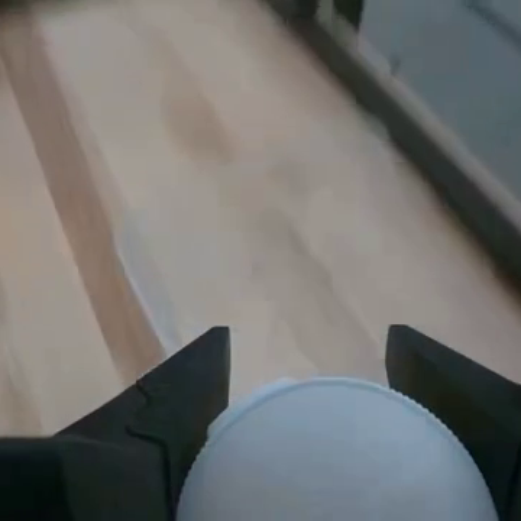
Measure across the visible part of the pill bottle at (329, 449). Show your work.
Physical size ≈ 3.8 cm
Opposite edges: (203, 449), (465, 449)
Apparent size = 465 − 203 = 262 px
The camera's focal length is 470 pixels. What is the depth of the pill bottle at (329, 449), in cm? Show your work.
Distance from the camera = focal length × physical size ÷ apparent size = 470 × 3.8 ÷ 262 = 6.8 cm
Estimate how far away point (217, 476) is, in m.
0.066
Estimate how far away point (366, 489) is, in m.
0.064
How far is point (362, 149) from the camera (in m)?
0.332
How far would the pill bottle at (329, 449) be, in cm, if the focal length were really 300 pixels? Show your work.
Distance from the camera = focal length × physical size ÷ apparent size = 300 × 3.8 ÷ 262 = 4.4 cm
